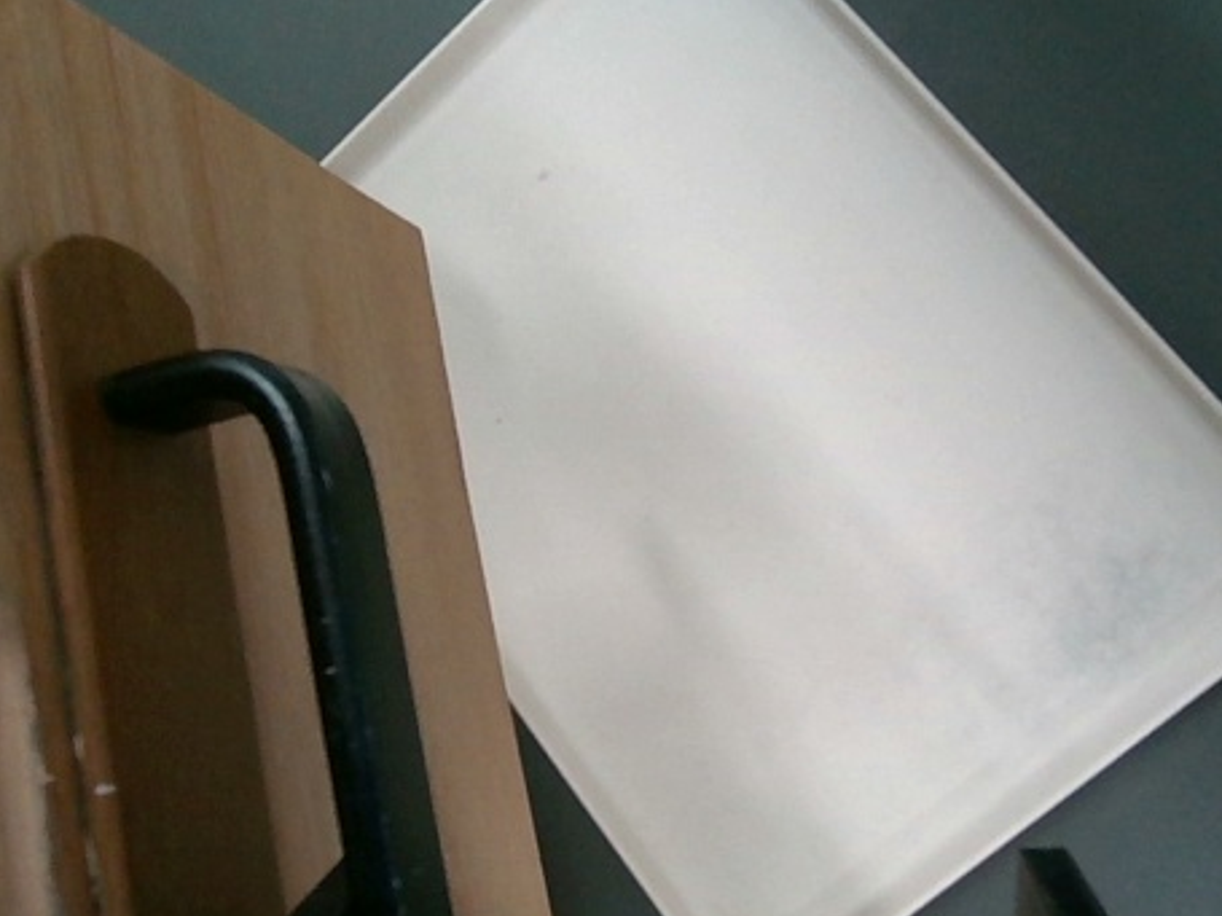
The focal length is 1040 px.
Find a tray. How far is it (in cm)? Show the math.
Position in the image: (868, 525)
Endpoints: (409, 78), (1063, 797)
Span in the image = √((1063 - 409)² + (797 - 78)²) = 972 px
Physical span ≈ 38.8 cm
Depth = focal length · physical span / span in the image = 1040 · 38.8 / 972 = 41.5 cm
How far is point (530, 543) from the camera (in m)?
0.416
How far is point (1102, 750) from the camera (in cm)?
36.3
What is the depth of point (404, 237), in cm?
25.2
